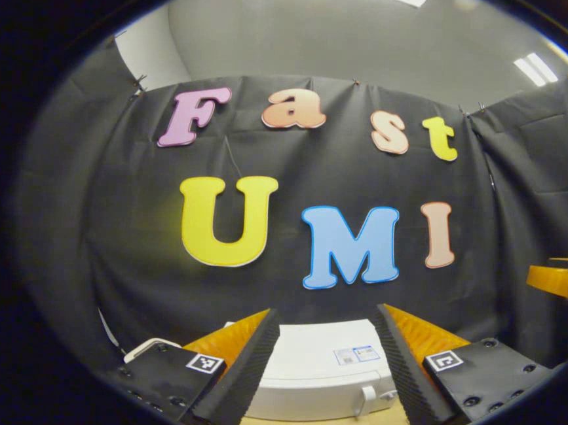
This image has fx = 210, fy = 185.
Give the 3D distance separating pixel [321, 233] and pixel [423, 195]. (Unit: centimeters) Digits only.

48.1

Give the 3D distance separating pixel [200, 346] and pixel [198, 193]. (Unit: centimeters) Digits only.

67.0

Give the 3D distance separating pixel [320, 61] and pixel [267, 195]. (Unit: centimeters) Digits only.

187.2

